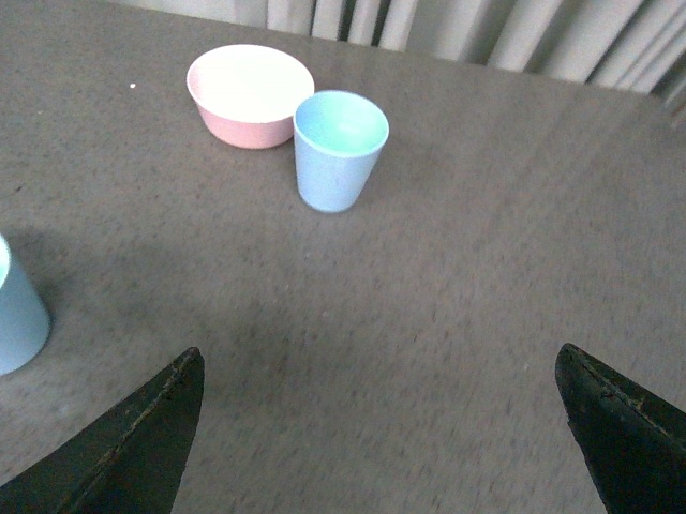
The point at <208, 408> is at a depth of 279mm.
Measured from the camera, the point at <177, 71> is 472mm away.
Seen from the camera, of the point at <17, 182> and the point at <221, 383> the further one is the point at <17, 182>.
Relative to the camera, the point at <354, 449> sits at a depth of 280mm.
